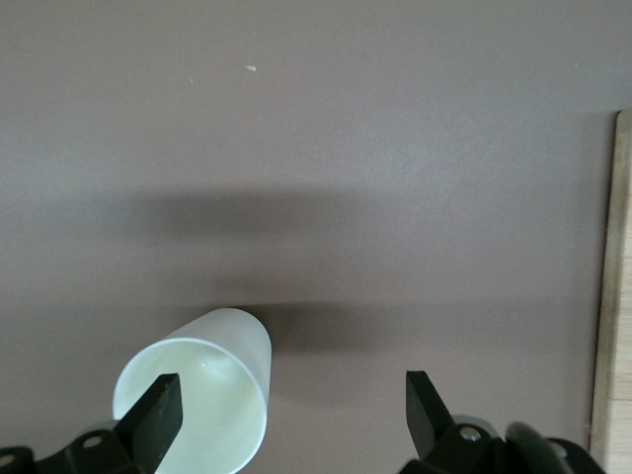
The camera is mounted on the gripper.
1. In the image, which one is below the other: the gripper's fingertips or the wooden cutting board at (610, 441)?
the wooden cutting board at (610, 441)
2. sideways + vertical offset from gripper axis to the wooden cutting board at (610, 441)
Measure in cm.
right 20.3 centimeters, down 8.3 centimeters
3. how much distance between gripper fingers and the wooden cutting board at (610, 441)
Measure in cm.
23.1 centimeters
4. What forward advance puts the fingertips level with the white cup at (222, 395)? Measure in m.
0.078 meters
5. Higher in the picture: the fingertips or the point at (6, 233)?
the point at (6, 233)
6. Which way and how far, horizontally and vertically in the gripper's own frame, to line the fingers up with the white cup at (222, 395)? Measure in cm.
left 5.0 centimeters, down 5.1 centimeters
